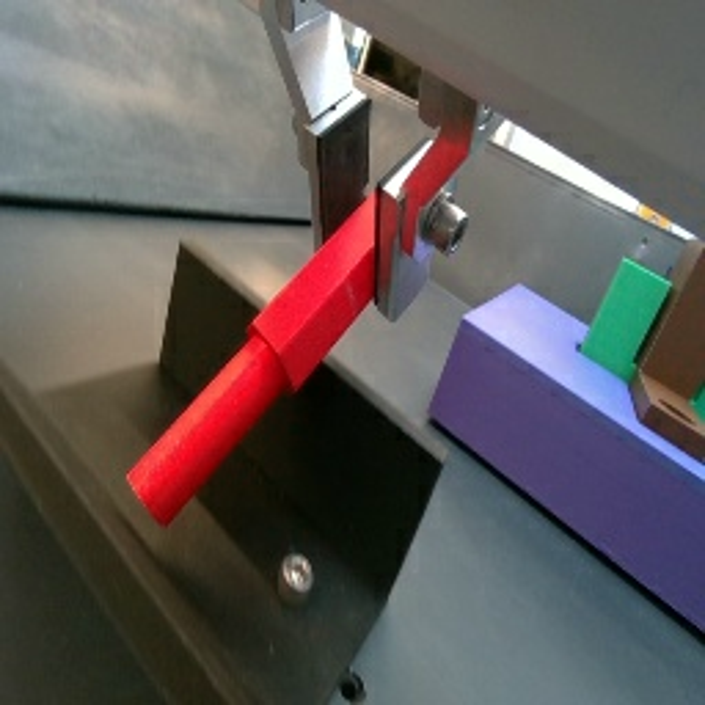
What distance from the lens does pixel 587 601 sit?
0.636 feet

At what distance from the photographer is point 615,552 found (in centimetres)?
21.8

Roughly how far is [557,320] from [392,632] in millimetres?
294

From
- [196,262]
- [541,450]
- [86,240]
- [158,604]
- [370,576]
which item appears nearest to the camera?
[158,604]

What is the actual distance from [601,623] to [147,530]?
0.616 feet

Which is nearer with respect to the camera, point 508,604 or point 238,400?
point 238,400

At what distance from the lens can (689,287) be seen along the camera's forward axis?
25.7 cm

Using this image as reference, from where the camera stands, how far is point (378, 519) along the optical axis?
14.0 cm

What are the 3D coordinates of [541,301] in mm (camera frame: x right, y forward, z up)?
(186, 407, 36)

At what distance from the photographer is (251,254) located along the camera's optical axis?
358mm

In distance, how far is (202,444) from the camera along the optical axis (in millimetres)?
117

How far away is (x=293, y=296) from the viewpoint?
0.128m

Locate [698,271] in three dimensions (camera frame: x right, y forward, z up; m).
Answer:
(0.211, 0.254, 0.036)

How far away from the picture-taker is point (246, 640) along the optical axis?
0.111m

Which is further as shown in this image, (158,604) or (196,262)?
(196,262)

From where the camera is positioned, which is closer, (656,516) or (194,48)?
(656,516)

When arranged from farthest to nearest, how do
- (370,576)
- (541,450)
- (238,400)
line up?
(541,450) > (370,576) > (238,400)

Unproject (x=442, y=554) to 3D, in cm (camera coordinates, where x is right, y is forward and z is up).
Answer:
(4.1, 17.9, -6.4)

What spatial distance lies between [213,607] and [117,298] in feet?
0.512

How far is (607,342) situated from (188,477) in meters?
0.289

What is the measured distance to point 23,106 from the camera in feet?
0.860

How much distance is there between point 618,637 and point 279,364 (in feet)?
0.571

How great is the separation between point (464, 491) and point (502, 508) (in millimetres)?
22
